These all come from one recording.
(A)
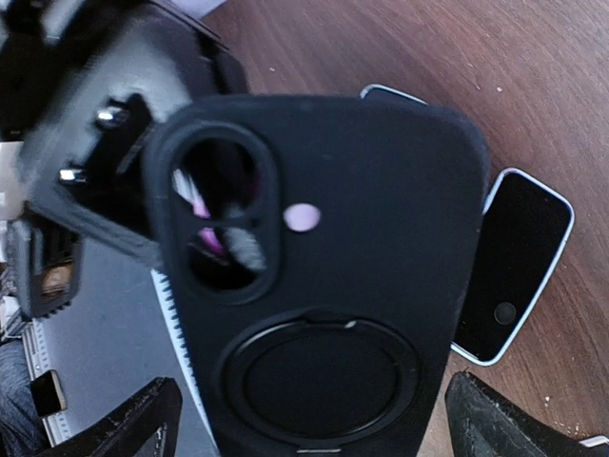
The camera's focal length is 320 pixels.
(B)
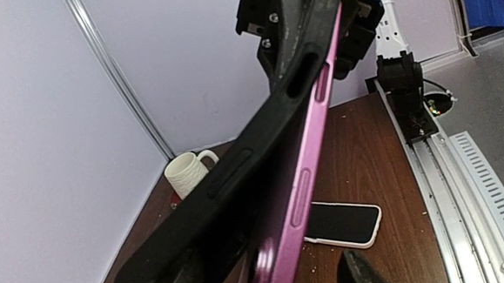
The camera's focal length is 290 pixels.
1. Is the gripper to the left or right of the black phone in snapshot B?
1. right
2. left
2.
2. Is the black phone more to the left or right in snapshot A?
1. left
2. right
2.
